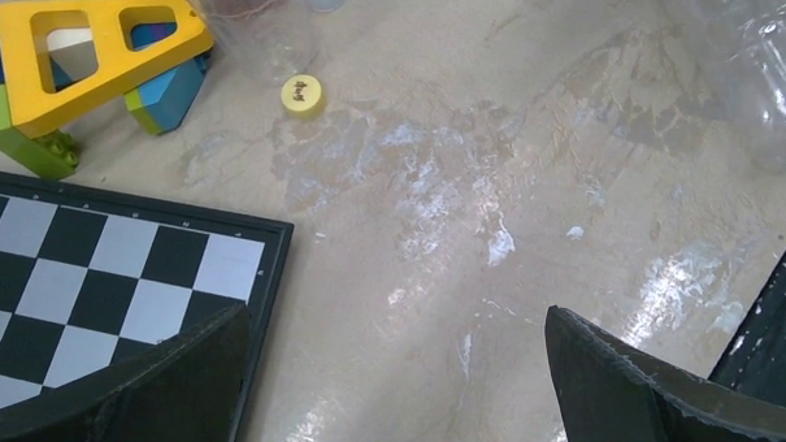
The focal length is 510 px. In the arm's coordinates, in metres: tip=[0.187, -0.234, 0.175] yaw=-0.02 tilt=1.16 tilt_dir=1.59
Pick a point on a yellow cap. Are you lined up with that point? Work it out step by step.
Yellow cap: at (304, 99)
Where the gripper would land, going straight down: (435, 359)
Offset right in the image ≈ -0.086 m
Offset up in the image ≈ 0.171 m
Image right, in the arm's axes = (cos(yaw), sin(yaw)) = (cos(-0.02), sin(-0.02)) = (1.000, -0.020)
Image up, in the arm's axes = (-sin(yaw), cos(yaw)) = (0.020, 1.000)
Move = offset right × image right + offset up × image up = -0.086 × (1.000, -0.020) + 0.171 × (0.020, 1.000) = (-0.083, 0.173) m
New position = tip + move = (0.187, -0.234) + (-0.083, 0.173) = (0.104, -0.061) m
Distance to move = √((-0.083)² + 0.173²) = 0.192 m
Lined up (within 0.02 m)? 0.192 ≥ 0.02, so no
